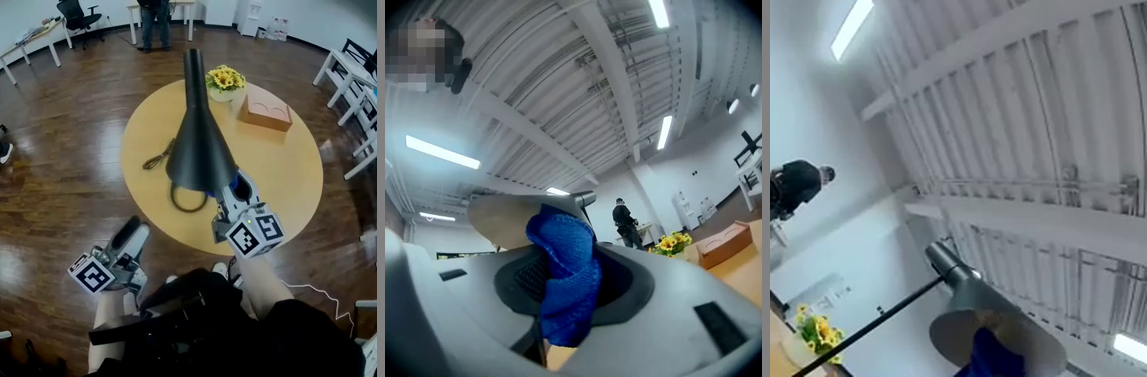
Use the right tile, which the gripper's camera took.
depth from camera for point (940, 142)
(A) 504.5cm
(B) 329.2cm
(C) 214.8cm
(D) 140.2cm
(B)

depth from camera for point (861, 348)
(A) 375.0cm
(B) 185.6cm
(A)

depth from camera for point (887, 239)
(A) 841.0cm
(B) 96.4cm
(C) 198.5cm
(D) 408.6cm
(D)

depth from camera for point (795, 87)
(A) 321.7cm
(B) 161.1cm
(A)

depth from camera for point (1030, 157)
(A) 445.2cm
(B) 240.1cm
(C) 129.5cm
(B)

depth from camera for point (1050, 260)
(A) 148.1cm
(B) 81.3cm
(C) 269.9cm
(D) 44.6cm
(C)

